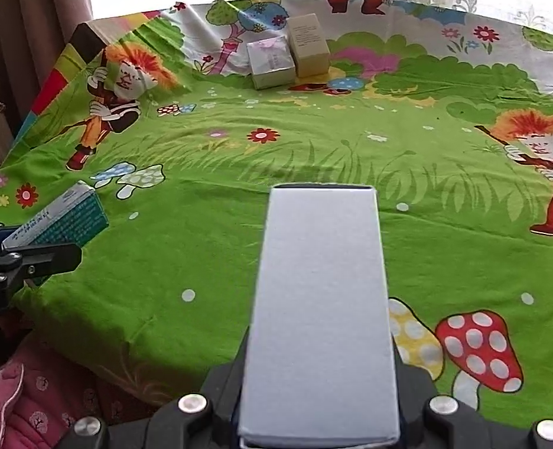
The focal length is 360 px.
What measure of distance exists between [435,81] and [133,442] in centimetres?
55.9

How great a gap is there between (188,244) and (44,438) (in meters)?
0.199

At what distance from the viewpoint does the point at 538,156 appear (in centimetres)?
33.6

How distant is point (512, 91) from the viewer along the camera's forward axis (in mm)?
425

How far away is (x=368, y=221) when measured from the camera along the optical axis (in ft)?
0.353

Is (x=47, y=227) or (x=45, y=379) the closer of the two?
(x=47, y=227)

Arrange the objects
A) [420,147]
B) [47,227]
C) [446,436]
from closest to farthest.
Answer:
[446,436]
[47,227]
[420,147]

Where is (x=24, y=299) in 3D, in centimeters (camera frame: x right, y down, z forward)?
(-21.7, 5.9, 25.1)

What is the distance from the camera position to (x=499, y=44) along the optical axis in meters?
0.465

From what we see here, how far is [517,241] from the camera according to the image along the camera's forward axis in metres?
0.238

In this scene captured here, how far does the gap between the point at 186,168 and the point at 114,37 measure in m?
0.324

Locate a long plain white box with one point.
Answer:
[321,299]

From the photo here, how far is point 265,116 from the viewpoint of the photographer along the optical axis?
0.450 m

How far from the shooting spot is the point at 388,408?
0.069m

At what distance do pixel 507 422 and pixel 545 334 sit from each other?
68 mm

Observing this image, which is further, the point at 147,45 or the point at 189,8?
the point at 189,8

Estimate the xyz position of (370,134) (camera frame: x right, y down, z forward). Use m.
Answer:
(0.102, -0.100, 0.384)

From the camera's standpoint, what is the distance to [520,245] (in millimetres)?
234
